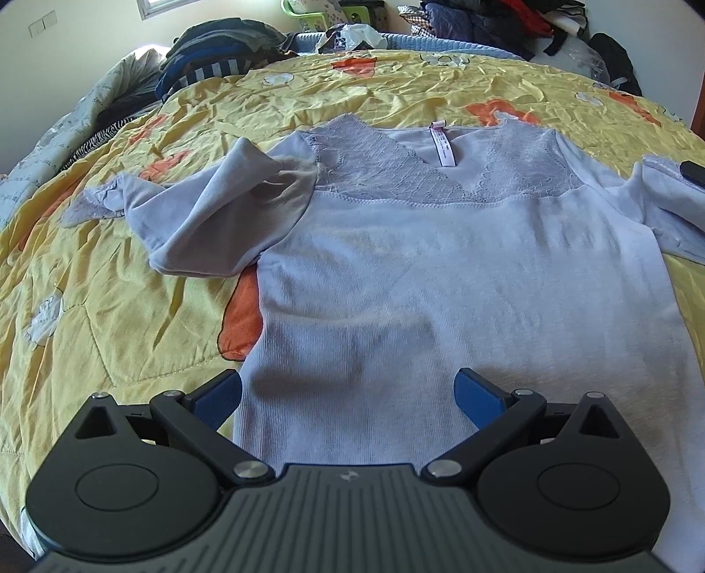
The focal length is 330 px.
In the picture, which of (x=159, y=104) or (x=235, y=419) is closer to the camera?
(x=235, y=419)

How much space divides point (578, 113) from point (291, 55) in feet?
2.219

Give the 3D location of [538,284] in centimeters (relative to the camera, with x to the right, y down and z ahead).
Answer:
(11.4, -0.6, 17.6)

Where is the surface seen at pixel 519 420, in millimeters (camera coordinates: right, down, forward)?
(44, 32, 72)

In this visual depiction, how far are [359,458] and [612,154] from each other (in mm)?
420

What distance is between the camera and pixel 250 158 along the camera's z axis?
0.218 meters

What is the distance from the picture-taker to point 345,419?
0.147 metres

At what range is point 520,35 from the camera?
967 mm

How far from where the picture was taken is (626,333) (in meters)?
0.145

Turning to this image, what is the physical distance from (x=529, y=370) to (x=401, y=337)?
0.069 m

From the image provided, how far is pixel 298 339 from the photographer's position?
0.162 meters

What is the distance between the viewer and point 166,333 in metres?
0.189

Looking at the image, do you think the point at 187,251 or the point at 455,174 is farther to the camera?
the point at 455,174

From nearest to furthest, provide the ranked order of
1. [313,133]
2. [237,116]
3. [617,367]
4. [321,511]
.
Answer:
[321,511], [617,367], [313,133], [237,116]

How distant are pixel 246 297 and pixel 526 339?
0.164 m

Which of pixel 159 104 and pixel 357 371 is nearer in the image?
pixel 357 371

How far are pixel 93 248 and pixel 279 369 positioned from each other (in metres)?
0.260

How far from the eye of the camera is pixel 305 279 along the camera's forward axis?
0.197 m

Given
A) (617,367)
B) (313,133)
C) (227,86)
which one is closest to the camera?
(617,367)

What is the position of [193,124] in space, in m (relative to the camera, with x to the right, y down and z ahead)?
(-0.235, -0.258, 0.414)

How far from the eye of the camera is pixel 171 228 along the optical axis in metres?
0.240

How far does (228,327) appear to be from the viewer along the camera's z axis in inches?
7.33

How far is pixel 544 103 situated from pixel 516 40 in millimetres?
1122
